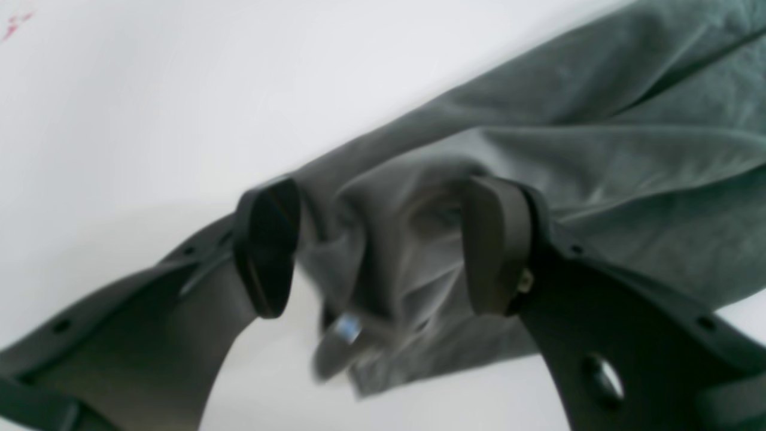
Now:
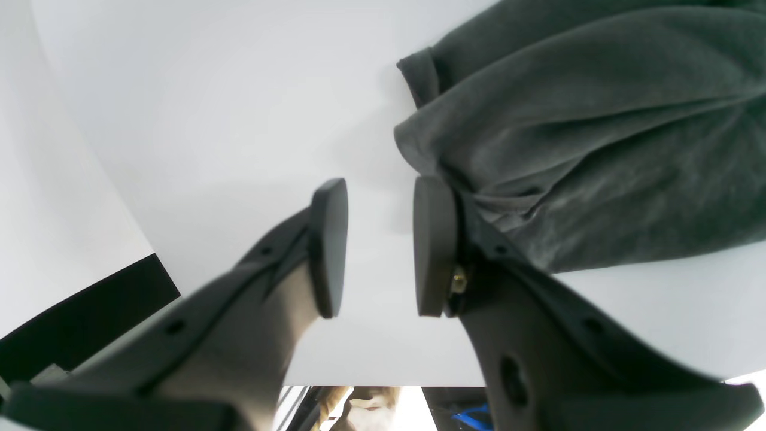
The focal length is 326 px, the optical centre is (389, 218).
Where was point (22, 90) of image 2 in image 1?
out of view
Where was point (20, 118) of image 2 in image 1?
out of view
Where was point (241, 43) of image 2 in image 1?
[89, 189]
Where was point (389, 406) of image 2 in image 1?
out of view
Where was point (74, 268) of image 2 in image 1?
out of view
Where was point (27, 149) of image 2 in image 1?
out of view
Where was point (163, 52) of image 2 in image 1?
out of view
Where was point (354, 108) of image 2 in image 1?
hidden
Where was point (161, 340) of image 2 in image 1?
on the gripper
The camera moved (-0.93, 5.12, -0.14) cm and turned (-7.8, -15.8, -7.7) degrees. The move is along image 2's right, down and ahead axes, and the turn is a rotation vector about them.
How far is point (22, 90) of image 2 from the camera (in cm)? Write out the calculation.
Match in image 1: out of view, so can't triangulate
Depth by eye ~ 33.8 cm
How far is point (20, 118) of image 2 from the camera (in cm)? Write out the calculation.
Match in image 1: out of view, so can't triangulate
Depth by eye ~ 34.6 cm
